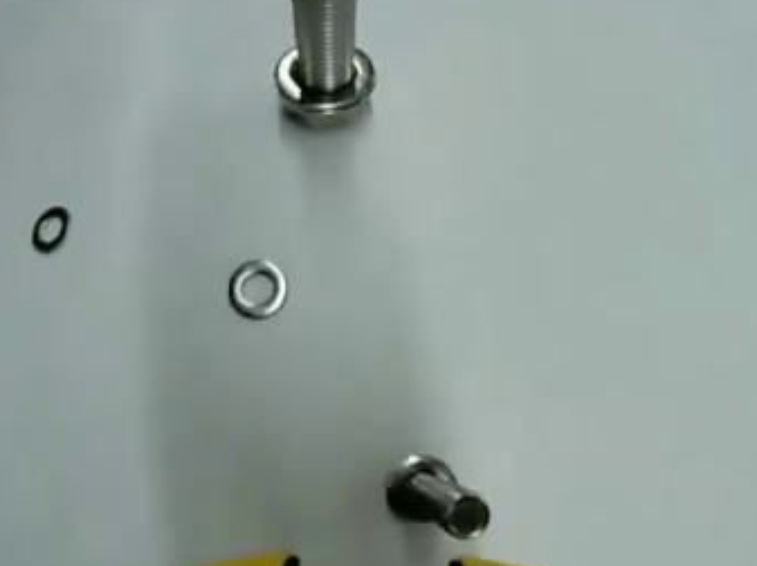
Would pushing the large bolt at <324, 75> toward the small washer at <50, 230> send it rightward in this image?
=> no
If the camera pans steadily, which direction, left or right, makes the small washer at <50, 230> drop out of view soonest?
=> right
